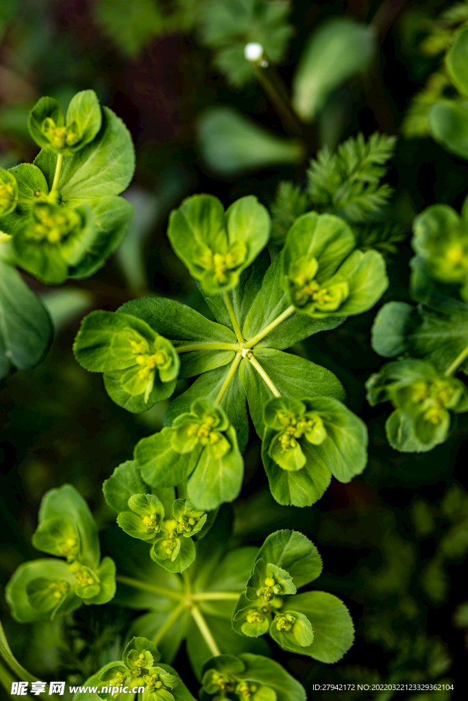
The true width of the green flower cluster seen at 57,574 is 2.3 cm.
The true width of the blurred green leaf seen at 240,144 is 2.2 cm.
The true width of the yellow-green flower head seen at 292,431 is 1.5 cm.
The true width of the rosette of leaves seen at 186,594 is 5.3 cm.
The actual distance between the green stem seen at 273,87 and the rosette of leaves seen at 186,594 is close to 15.9 cm.
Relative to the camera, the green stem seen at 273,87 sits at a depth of 22.8 cm.
